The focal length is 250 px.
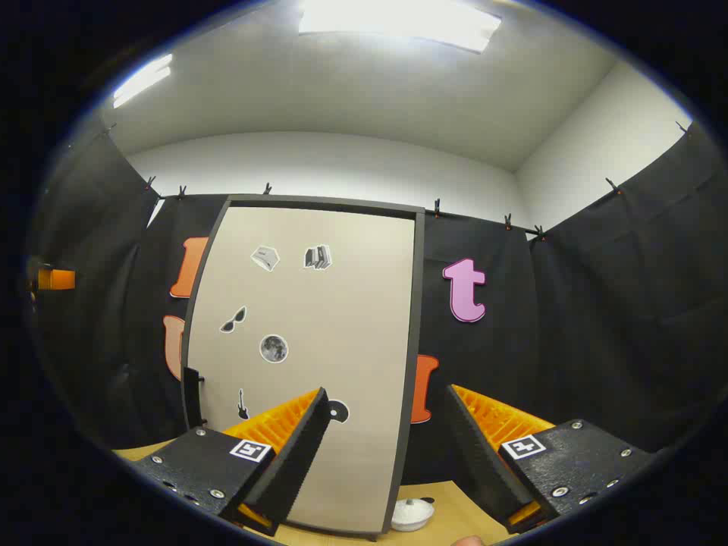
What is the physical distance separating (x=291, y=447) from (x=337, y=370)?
0.865 feet

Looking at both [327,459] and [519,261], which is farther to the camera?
[519,261]

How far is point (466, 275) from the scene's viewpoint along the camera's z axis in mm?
961

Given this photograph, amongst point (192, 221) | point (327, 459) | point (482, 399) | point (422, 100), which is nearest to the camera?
point (482, 399)

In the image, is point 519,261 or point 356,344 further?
point 519,261

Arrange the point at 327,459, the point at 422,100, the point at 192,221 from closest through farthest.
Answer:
the point at 327,459, the point at 192,221, the point at 422,100

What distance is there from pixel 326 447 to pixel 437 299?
0.75m

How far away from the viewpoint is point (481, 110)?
1.27m

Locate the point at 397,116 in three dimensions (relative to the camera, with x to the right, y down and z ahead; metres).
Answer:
(0.222, -1.353, 1.481)

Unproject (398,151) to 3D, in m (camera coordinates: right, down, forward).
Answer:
(0.247, -1.075, 1.662)

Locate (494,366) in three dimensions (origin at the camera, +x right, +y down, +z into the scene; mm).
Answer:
(522, 434, 821)

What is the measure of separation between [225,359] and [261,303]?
124 millimetres

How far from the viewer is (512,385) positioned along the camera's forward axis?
780 millimetres

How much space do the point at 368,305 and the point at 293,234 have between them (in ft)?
0.61

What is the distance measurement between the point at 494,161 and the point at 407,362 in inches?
88.92

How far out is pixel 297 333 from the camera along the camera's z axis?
0.34 meters

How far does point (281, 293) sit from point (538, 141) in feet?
7.49

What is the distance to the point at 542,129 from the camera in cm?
122.7

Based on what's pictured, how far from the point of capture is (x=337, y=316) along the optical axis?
0.35 m

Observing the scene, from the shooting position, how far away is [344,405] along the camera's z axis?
30.7cm

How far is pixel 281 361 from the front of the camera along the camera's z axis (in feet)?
1.08

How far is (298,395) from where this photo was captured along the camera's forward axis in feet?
1.02

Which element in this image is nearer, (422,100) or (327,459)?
(327,459)
